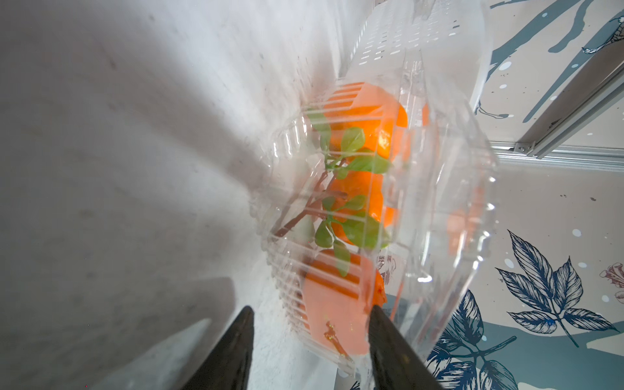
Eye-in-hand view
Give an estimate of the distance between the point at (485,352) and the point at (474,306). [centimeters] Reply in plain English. The distance of the point at (485,352) from the point at (474,306) is about 8.3 cm.
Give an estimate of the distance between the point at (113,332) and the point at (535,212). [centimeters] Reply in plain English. The distance of the point at (113,332) from the point at (535,212) is about 78.2 cm.
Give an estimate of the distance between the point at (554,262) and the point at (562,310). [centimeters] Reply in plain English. The distance of the point at (554,262) from the point at (562,310) is about 9.3 cm.
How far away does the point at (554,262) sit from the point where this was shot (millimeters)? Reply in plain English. The distance between the lens and the point at (554,262) is 493 mm.
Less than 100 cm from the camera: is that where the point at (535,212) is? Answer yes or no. yes
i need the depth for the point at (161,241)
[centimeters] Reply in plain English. The distance from the camera to the point at (161,241) is 6.2 cm.
